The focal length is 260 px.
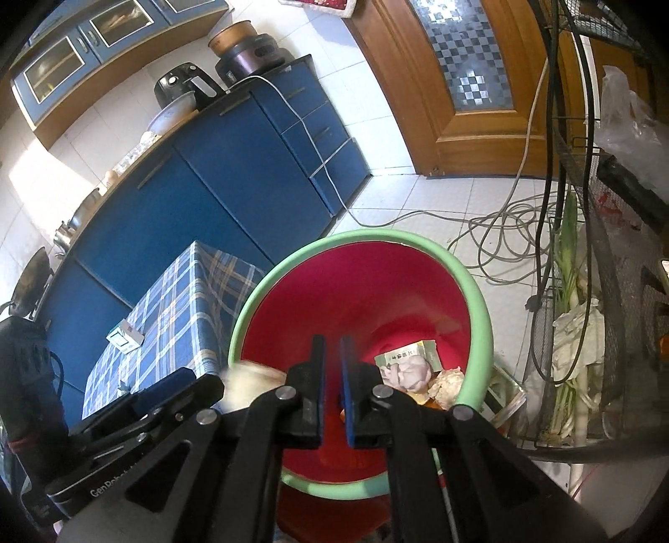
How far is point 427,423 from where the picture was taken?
6.7 cm

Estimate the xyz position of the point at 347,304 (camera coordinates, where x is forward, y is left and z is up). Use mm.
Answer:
(326, -20, -36)

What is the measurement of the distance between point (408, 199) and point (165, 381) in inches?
45.37

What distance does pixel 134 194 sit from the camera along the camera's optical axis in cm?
57.2

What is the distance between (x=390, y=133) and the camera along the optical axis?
1.09 meters

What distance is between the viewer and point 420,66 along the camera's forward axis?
0.68m

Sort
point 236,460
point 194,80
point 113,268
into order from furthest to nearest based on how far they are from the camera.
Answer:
point 194,80, point 113,268, point 236,460

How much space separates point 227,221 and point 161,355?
0.65m

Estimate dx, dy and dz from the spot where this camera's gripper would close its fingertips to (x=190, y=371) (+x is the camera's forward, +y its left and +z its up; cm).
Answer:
(4.9, 11.7, -4.2)

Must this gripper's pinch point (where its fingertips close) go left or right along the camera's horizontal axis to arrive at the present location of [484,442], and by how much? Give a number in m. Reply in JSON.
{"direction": "right", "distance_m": 0.043}

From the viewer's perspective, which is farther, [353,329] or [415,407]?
[353,329]

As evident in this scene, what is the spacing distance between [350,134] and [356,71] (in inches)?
14.60

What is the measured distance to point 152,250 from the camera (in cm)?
65.3

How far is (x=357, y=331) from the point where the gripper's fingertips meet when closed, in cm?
25.1

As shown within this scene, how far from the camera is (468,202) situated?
0.93 meters

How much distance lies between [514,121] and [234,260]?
1.08m

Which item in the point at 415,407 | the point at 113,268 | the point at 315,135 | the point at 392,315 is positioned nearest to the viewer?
the point at 415,407

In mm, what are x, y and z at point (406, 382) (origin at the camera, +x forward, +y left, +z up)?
(308, -99, -141)

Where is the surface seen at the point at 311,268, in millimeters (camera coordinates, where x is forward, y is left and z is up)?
(286, 22, 9)

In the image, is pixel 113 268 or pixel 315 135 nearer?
pixel 113 268

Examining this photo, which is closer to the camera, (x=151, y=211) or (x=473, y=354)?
(x=473, y=354)

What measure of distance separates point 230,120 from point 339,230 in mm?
693

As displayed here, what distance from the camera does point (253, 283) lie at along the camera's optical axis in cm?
53.4

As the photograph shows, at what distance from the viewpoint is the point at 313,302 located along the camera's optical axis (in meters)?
0.31

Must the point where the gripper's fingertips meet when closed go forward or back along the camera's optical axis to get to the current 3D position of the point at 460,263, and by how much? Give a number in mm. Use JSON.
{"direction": "forward", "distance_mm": 42}

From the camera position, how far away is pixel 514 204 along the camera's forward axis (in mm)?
795

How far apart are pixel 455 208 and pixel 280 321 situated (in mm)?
924
